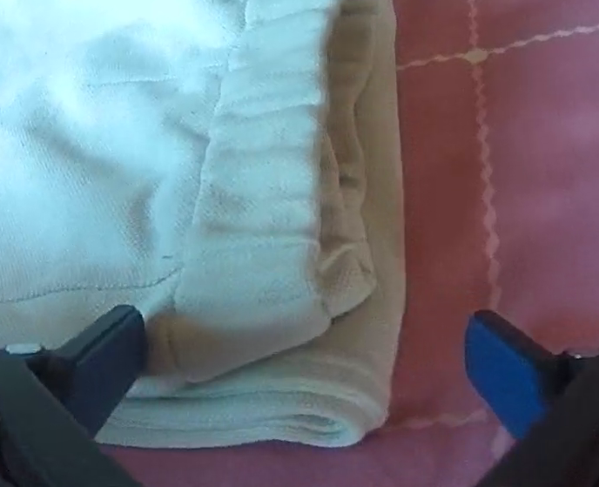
Depth comparison of point (538, 178) and point (60, 374): the farther is point (538, 178).
Comparing point (450, 167) with point (29, 463), the nearer to the camera is point (29, 463).
A straight line from point (450, 167) to point (522, 213) would be 33 millimetres long.
The real-world distance between point (60, 374) and point (538, 178) is approximately 167 millimetres.
The actual distance between point (29, 463) and point (293, 80) is close to 154 millimetres.
The range from the camera to point (293, 80) is 199 millimetres.
The z-distance from the camera to point (222, 141) is 194 millimetres.
